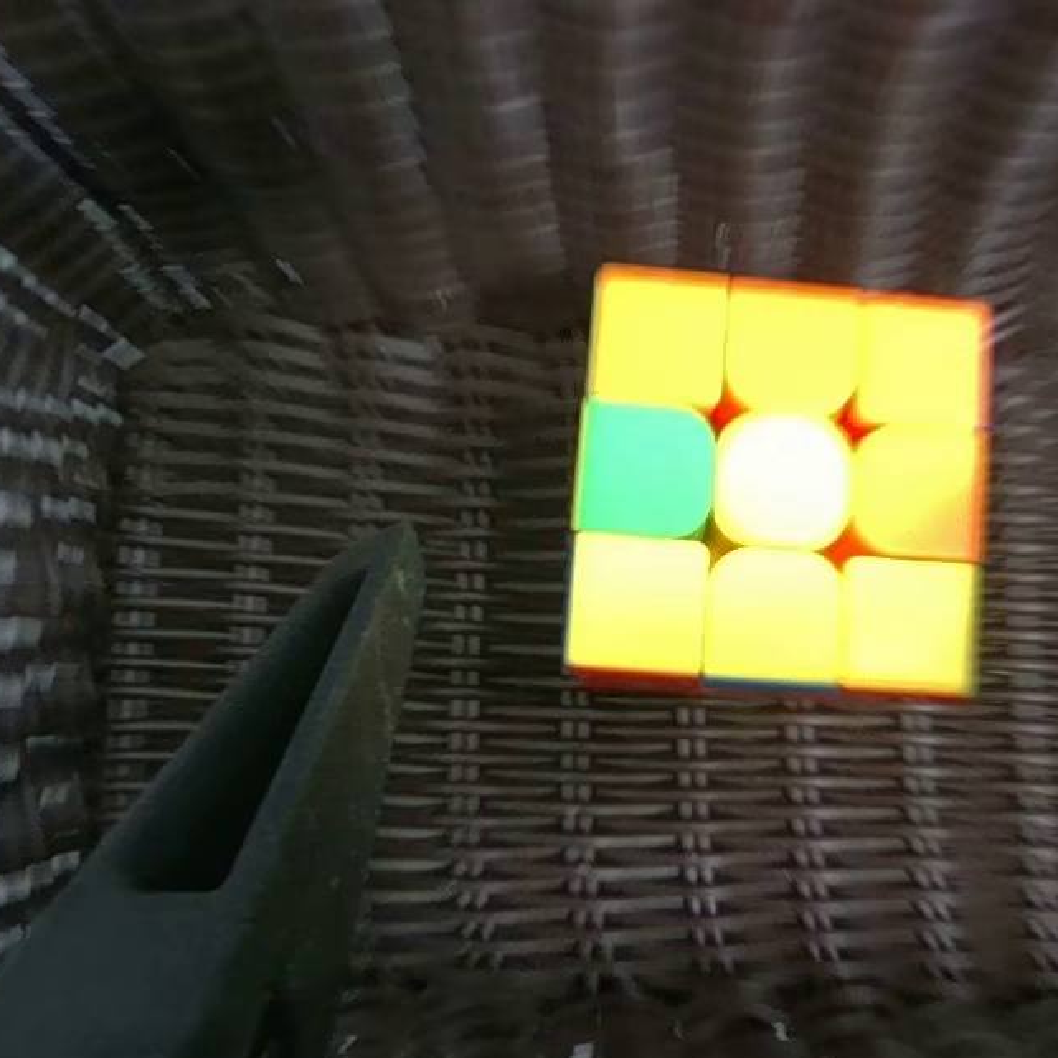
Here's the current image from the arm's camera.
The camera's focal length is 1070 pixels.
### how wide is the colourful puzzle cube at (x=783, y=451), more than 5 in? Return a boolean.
False

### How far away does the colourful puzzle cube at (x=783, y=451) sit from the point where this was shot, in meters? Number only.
0.14

